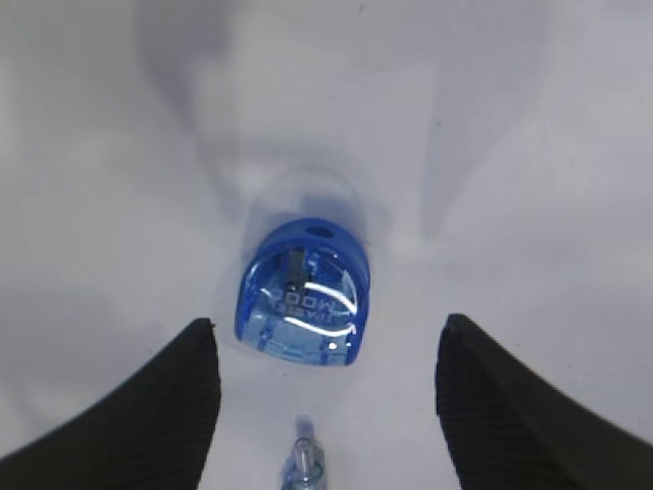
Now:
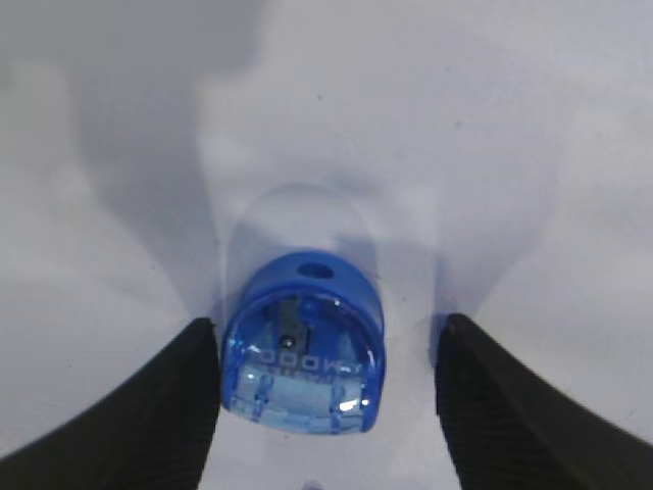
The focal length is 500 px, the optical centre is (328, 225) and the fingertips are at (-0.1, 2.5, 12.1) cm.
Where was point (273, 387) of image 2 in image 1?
[277, 326]
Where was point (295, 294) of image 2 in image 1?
[302, 246]
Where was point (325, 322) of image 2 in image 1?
[324, 271]
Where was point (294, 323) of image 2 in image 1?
[299, 271]
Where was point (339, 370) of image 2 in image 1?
[331, 309]
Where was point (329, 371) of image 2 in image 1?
[323, 309]
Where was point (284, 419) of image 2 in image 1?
[283, 351]
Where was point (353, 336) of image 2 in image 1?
[345, 284]
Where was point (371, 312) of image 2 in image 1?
[362, 267]
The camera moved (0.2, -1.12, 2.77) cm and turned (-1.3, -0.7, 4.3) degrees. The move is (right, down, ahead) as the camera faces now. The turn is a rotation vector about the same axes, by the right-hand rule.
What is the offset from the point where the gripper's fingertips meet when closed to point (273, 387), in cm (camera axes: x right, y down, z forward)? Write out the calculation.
Match in image 1: (277, 326)
Lens distortion: small
Without the rotation = (277, 326) rotated by (1.3, 0.7, -4.3) degrees = (291, 317)
Disparity in y = 317 − 387 = -70 px
Pixels from centre = 317 − 225 = 92 px
Depth = (focal length × move down − pixels from centre × move ahead) ÷ disparity = (500 × (-1.12) − 92 × 2.77) ÷ (-70) = (-560 − 254.84) ÷ (-70) = -814.84 ÷ (-70) = 11.6 cm
Right of the camera = (x − centre x) × depth ÷ focal length = (273 − 328) × 11.6 ÷ 500 = -1.3 cm
Down from the camera = (y − centre y) × depth ÷ focal length = (387 − 225) × 11.6 ÷ 500 = 3.8 cm
From the fingertips = (right, down, depth) − fingertips = (-1.3, 3.8, 11.6) − (-0.1, 2.5, 12.1) = (-1.2, 1.3, -0.5) cm
Is that point where the fingertips would close? yes
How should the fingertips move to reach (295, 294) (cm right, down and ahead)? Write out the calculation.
Match in image 1: (302, 246)
Lens distortion: small
Without the rotation = (302, 246) rotated by (1.3, 0.7, -4.3) degrees = (309, 236)
Disparity in y = 236 − 294 = -58 px
Pixels from centre = 236 − 225 = 11 px
Depth = (focal length × move down − pixels from centre × move ahead) ÷ disparity = (500 × (-1.12) − 11 × 2.77) ÷ (-58) = (-560 − 30.47) ÷ (-58) = -590.47 ÷ (-58) = 10.2 cm
Right of the camera = (x − centre x) × depth ÷ focal length = (295 − 328) × 10.2 ÷ 500 = -0.7 cm
Down from the camera = (y − centre y) × depth ÷ focal length = (294 − 225) × 10.2 ÷ 500 = 1.4 cm
From the fingertips = (right, down, depth) − fingertips = (-0.7, 1.4, 10.2) − (-0.1, 2.5, 12.1) = (-0.6, -1.1, -1.9) cm
Is that point where the fingertips would close? no
